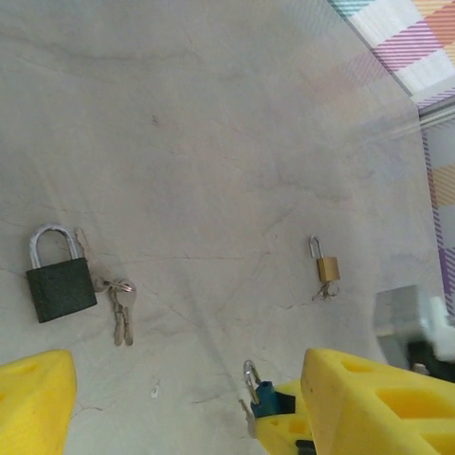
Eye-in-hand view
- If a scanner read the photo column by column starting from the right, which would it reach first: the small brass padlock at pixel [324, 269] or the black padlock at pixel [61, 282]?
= the small brass padlock
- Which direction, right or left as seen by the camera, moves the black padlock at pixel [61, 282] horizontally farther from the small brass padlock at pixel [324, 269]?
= left
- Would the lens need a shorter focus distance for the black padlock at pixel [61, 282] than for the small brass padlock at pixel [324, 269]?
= yes
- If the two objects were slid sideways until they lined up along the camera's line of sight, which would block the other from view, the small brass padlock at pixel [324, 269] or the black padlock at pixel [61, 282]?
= the black padlock
